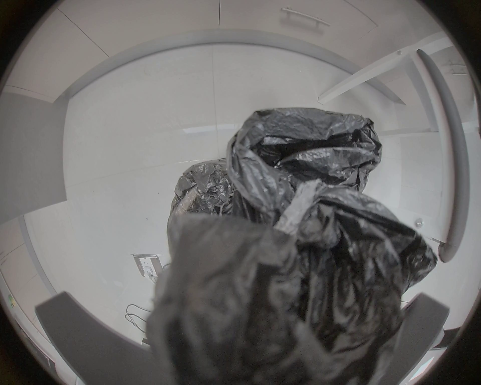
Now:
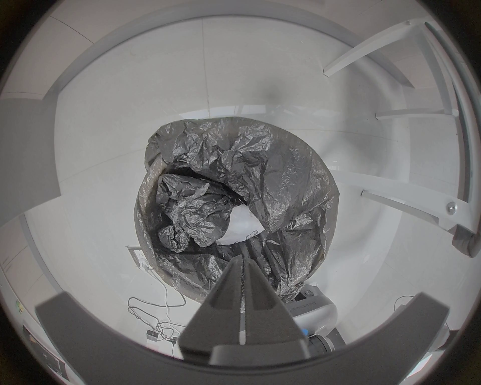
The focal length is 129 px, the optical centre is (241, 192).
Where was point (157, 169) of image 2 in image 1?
[189, 195]
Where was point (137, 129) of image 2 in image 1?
[147, 146]
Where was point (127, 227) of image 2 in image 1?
[133, 237]
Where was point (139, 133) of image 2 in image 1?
[149, 151]
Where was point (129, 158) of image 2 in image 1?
[139, 173]
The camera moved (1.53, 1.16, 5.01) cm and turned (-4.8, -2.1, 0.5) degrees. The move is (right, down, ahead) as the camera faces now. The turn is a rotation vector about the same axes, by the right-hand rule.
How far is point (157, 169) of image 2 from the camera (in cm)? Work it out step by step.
Match in image 1: (189, 195)
Lens distortion: too large to triangulate
Depth ≈ 9.7 cm
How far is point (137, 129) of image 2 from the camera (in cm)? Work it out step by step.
Match in image 1: (147, 146)
Lens distortion: too large to triangulate
Depth ≈ 28.9 cm
